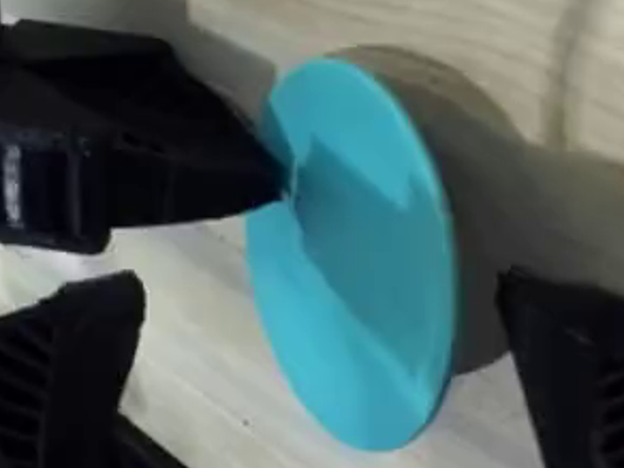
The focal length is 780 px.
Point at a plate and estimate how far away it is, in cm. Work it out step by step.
Position in the image: (366, 287)
Edge pixels: (352, 65), (352, 445)
Size in pixels = 445 − 65 = 380 px
Actual size ≈ 11.1 cm
Distance from the camera = focal length × actual size ÷ size in pixels = 780 × 11.1 ÷ 380 = 22.8 cm
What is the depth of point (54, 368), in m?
0.154
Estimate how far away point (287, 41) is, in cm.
24.4
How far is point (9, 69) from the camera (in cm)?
22.9
